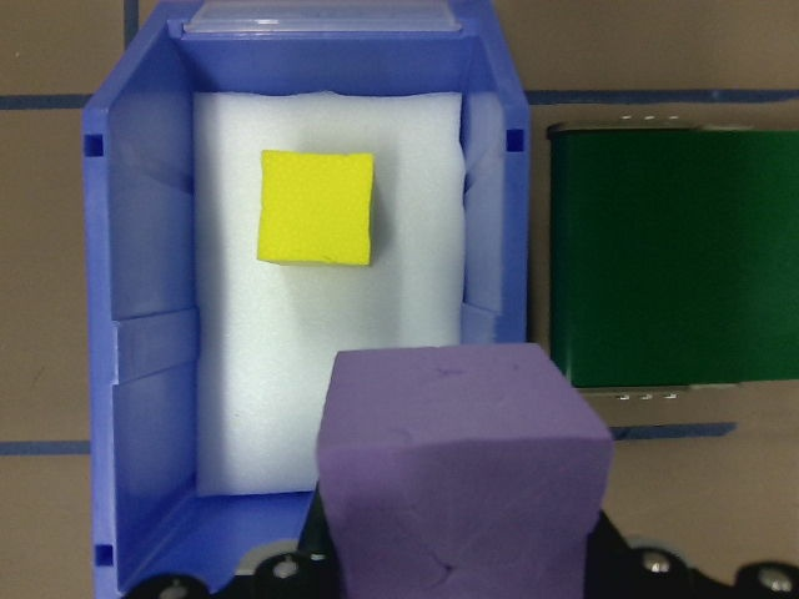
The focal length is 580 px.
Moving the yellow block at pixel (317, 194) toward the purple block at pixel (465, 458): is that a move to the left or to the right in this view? Right.
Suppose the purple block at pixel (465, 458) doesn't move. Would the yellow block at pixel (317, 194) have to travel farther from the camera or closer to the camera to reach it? Closer.
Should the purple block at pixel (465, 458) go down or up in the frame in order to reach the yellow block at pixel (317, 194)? Up.
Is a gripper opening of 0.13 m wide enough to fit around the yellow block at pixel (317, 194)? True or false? True.
